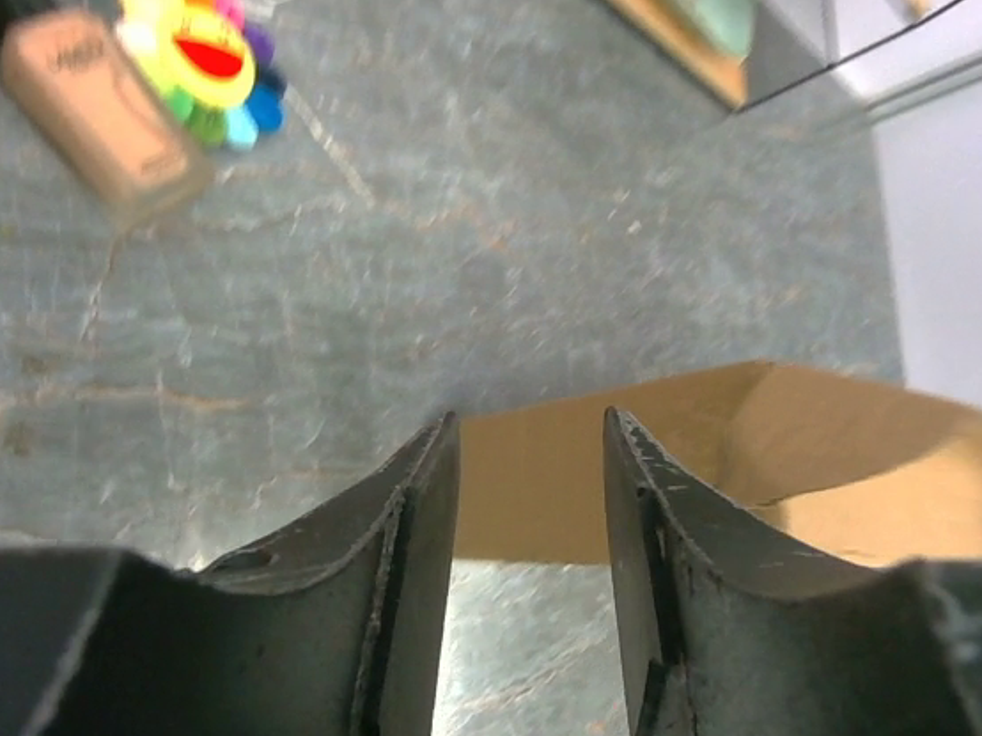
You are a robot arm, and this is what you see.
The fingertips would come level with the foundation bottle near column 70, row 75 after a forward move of 13.3 centimetres.
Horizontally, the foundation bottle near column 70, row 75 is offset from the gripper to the left.
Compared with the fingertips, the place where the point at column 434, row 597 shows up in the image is lower.
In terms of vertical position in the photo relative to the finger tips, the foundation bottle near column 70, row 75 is further up.
